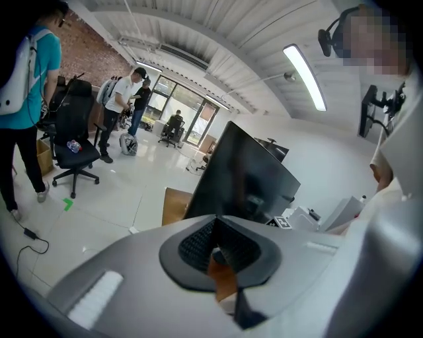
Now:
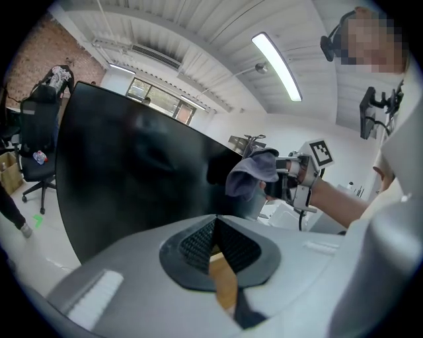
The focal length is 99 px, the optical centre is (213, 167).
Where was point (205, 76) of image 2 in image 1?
[231, 78]
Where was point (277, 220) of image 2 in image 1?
[293, 223]
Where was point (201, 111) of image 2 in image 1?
[224, 111]
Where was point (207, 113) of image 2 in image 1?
[230, 113]
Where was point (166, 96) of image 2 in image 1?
[190, 93]
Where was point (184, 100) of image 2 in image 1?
[208, 98]
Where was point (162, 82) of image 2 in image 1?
[187, 80]
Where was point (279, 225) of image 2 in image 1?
[295, 226]
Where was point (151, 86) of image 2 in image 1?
[177, 84]
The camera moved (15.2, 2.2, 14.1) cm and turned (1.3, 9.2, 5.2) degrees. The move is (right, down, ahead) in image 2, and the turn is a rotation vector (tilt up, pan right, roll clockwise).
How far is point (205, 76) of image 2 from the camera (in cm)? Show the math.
Same point in image 1: (231, 78)
Lens distortion: too large to triangulate
Estimated depth ≈ 233.9 cm
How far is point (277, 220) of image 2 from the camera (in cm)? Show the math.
Same point in image 1: (293, 223)
Lens distortion: too large to triangulate
Estimated depth ≈ 79.1 cm
